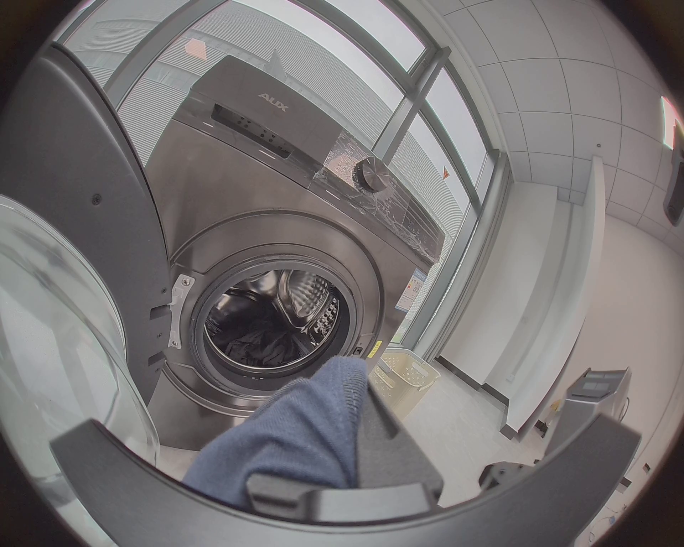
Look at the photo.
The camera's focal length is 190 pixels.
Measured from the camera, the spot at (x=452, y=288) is 191.6 cm away.
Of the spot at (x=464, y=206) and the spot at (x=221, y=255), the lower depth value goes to the spot at (x=221, y=255).
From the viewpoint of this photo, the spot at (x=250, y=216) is 23.1 cm away.
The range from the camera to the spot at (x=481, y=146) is 165.3 cm.
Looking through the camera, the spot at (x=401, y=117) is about 98.8 cm away.
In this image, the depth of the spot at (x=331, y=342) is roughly 43.6 cm.
